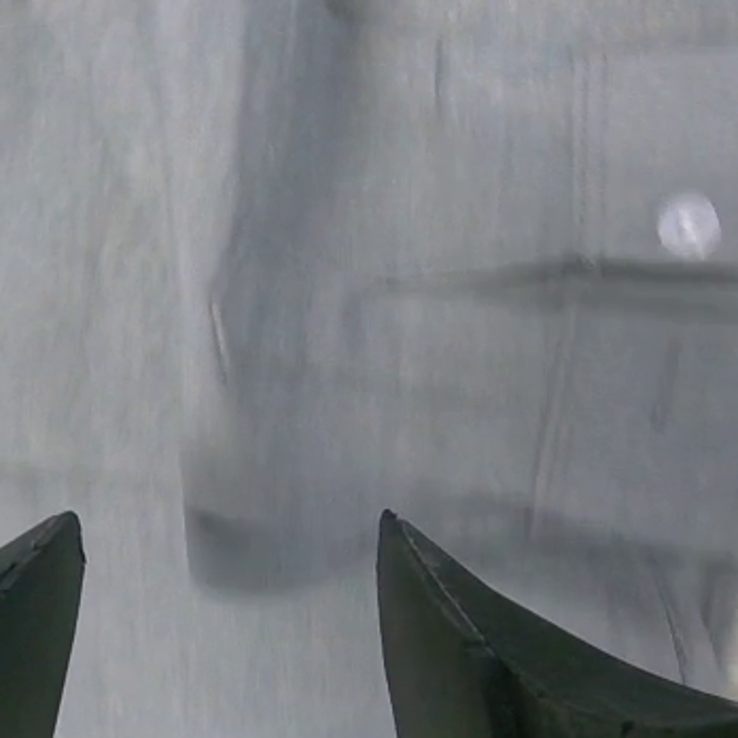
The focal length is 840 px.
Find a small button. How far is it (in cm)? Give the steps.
Location: (688, 227)
Edge pixels: (690, 194), (690, 259)
Apparent size = 259 − 194 = 65 px
Real size ≈ 1.5 cm
Distance = focal length × real size ÷ apparent size = 840 × 1.5 ÷ 65 = 19.4 cm
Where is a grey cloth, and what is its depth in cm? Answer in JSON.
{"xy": [225, 242], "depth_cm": 20.9}
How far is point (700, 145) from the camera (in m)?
0.192
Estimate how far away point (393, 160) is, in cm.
20.1
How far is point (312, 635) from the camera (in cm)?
22.7
